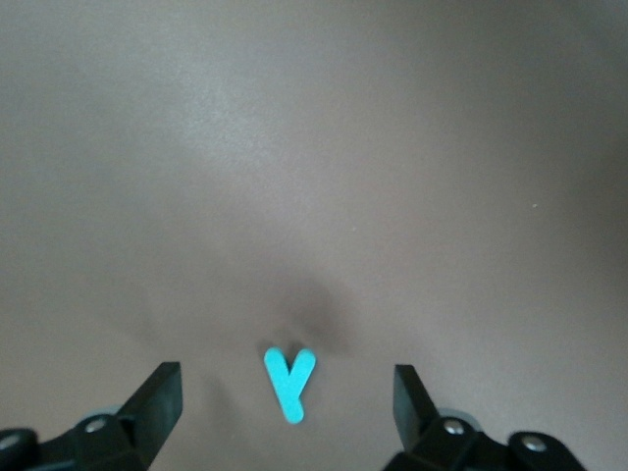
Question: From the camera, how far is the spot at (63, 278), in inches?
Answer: 7.1 inches

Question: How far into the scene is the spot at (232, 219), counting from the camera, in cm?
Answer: 18.6 centimeters

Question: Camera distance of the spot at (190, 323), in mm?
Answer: 182 millimeters

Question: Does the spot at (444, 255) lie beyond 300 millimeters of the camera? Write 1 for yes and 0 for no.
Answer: 0

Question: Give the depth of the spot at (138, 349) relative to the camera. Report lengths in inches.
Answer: 7.1 inches

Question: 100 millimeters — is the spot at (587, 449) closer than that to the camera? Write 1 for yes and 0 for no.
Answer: 0

